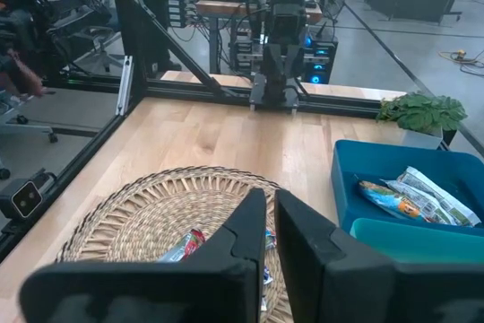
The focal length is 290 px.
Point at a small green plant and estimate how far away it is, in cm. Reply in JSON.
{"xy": [419, 112], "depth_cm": 56.2}
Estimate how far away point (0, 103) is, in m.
1.740
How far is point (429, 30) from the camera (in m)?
4.736
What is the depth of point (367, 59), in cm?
396.5
